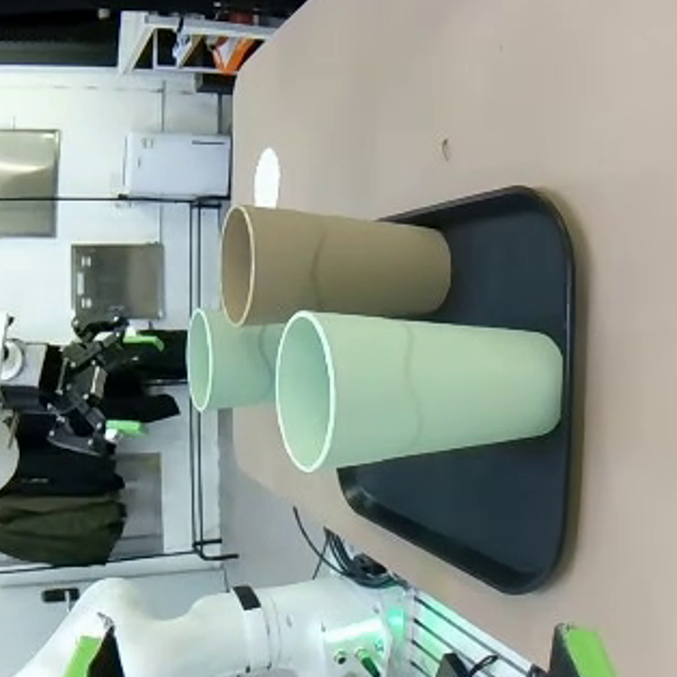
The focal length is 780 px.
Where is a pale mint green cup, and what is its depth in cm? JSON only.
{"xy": [367, 387], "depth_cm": 39.1}
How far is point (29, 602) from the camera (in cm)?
412.2
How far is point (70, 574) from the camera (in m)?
4.227
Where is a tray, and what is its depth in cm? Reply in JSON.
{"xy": [488, 509], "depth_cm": 54.2}
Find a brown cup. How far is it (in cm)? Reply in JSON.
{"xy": [292, 261], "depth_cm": 50.8}
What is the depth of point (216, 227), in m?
4.345
